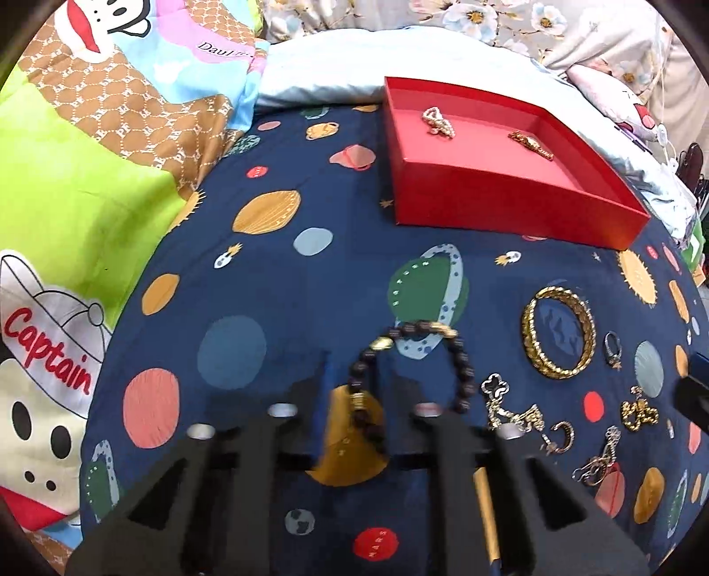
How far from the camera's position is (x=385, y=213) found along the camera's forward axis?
18.3 cm

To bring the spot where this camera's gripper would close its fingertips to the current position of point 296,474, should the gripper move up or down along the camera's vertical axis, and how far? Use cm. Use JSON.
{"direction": "down", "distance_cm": 4.7}

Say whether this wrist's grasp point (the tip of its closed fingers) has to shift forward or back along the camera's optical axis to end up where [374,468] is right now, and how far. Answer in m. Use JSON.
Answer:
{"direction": "back", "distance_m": 0.032}

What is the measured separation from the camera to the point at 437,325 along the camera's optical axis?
13.6 cm

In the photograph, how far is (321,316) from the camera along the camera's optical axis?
14.1 cm

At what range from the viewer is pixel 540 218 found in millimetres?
154

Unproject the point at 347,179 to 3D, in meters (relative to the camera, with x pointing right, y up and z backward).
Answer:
(-0.006, 0.087, -0.208)

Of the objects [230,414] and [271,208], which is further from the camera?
[271,208]

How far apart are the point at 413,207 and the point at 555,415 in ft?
0.486

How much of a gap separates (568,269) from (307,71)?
425 mm

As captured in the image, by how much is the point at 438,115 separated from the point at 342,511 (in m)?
0.364

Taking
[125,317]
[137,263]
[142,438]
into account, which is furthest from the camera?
[137,263]

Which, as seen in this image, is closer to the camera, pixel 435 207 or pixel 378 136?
pixel 435 207

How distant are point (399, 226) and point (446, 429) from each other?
0.134m

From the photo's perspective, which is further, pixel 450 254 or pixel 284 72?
pixel 284 72

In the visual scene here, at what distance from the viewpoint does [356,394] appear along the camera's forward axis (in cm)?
11.8

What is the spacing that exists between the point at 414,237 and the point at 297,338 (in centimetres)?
9.5

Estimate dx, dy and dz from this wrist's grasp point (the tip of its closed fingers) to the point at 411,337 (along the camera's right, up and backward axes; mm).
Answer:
(29, 10, -3)

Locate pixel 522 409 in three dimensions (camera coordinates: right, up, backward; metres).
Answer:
(0.084, -0.061, -0.108)

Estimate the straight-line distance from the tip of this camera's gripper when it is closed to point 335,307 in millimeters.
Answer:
29

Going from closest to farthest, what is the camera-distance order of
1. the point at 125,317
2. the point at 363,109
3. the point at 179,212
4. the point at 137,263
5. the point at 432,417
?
the point at 432,417 → the point at 125,317 → the point at 137,263 → the point at 179,212 → the point at 363,109

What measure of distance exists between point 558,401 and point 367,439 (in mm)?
105

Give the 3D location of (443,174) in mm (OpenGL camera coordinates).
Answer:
(50, 63, -138)

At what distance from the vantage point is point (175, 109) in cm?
22.3

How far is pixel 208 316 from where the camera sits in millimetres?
141

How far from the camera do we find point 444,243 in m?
0.166

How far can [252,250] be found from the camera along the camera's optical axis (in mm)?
168
